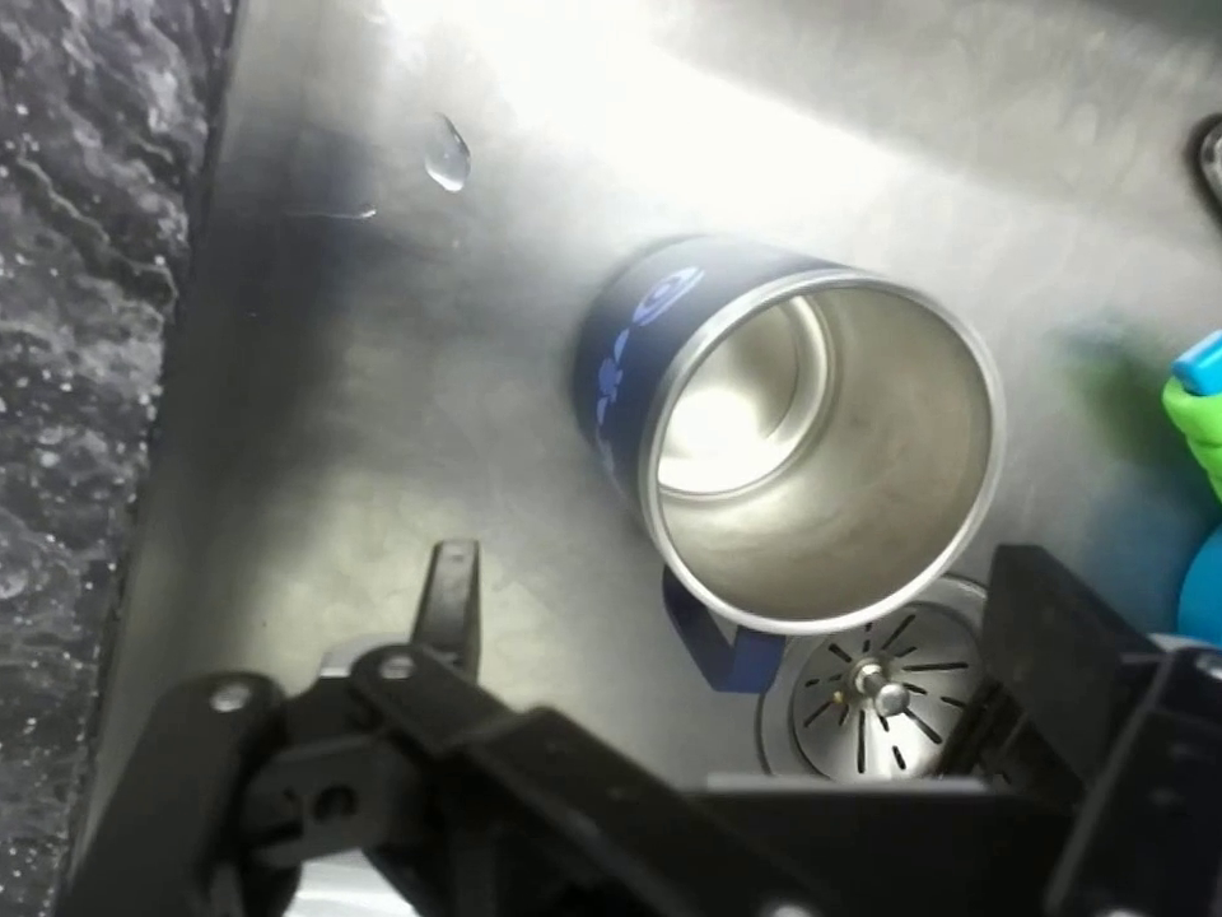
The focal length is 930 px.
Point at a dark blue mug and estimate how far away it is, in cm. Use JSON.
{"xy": [629, 371], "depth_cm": 23.1}
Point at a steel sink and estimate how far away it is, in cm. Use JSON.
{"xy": [298, 562], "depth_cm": 30.4}
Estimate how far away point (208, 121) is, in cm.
14.4
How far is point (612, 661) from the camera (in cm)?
33.4
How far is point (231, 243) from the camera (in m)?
0.27
